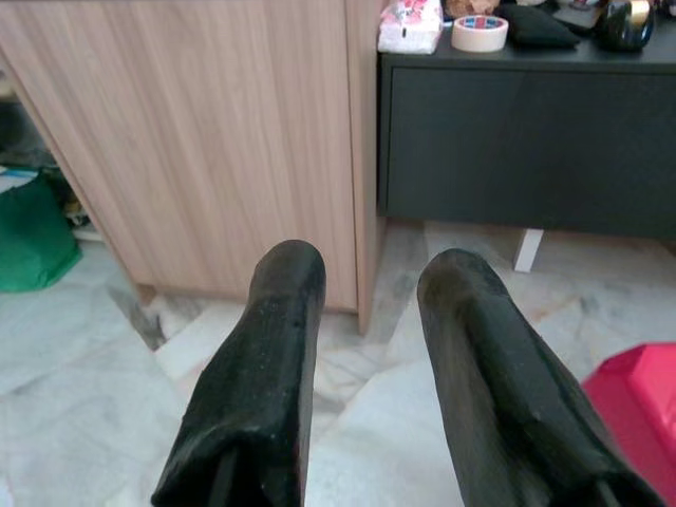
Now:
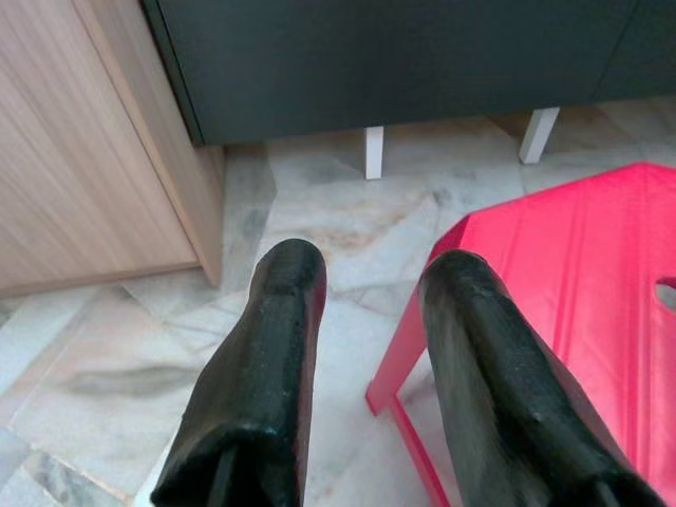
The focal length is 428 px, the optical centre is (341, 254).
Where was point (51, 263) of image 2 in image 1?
[247, 282]
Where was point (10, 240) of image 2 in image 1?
[229, 258]
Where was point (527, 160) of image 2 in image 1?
out of view
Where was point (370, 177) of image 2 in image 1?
[518, 270]
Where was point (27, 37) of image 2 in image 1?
[309, 130]
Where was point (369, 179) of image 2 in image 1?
[517, 271]
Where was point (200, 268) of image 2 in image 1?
[355, 315]
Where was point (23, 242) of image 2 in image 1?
[237, 262]
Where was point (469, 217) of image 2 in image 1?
[644, 347]
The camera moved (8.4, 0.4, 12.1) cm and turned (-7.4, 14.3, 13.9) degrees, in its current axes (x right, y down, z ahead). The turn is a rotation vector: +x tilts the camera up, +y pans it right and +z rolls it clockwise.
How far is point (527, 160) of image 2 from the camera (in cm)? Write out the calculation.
In image 1: out of view, so can't triangulate
Depth by eye ≈ 104.8 cm
